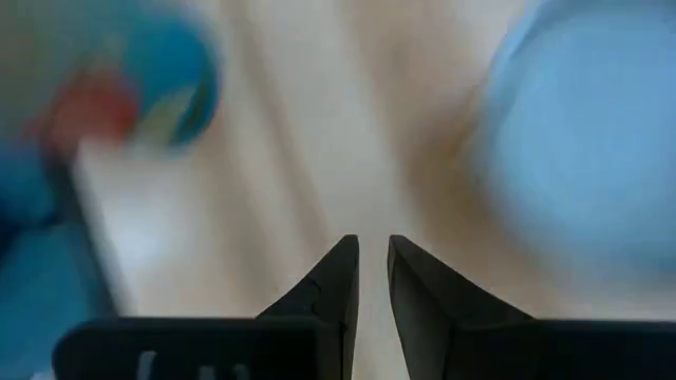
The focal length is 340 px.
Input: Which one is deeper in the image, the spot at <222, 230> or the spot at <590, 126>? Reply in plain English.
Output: I think the spot at <222, 230>.
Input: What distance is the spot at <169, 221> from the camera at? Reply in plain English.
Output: Depth: 15 cm.
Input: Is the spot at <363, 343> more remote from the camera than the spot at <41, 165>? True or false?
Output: False
